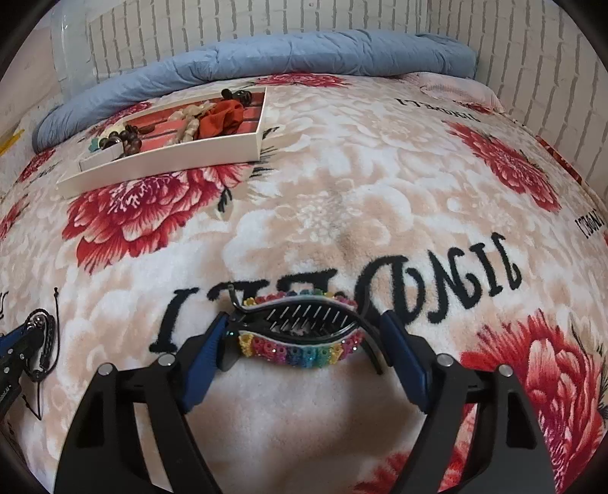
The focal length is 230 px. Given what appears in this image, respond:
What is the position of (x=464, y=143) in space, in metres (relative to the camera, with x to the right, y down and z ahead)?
(0.268, -0.178, 0.297)

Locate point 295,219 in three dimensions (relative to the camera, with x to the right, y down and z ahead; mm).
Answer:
(-7, -23, 178)

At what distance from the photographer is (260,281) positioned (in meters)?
0.143

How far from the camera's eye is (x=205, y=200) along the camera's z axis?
19.7 centimetres

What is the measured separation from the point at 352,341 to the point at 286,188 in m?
0.144

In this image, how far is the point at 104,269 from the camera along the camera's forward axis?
0.467ft

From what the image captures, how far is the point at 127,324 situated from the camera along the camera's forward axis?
11.6 cm

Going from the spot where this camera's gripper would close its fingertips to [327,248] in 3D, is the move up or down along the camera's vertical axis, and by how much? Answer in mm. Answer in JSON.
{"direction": "up", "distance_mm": 37}

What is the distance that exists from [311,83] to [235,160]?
42.9 cm

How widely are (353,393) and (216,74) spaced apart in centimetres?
84.8

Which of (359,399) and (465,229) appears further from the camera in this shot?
(465,229)

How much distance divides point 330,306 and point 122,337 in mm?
133

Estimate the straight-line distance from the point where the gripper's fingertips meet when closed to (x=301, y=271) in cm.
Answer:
2.9

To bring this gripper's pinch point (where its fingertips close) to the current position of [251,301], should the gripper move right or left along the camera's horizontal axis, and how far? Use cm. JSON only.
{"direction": "left", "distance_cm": 2.8}

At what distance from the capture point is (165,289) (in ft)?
0.447

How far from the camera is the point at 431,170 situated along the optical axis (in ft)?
0.741

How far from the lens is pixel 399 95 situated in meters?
0.467

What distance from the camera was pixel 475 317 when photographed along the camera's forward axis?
11.7 centimetres

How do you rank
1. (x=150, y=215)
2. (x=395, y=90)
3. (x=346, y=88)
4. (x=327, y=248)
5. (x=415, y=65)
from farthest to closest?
(x=415, y=65)
(x=395, y=90)
(x=346, y=88)
(x=150, y=215)
(x=327, y=248)

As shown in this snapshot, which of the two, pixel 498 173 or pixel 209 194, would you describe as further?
pixel 498 173

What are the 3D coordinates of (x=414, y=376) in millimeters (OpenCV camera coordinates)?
(40, 46, 70)

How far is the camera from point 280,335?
100mm

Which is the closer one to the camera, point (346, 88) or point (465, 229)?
point (465, 229)

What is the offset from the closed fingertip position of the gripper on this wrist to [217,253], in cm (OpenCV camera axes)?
(-6.3, -3.4, 2.8)

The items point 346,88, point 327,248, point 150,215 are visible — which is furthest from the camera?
point 346,88

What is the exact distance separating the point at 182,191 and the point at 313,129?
0.179 meters

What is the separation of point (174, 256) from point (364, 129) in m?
0.280
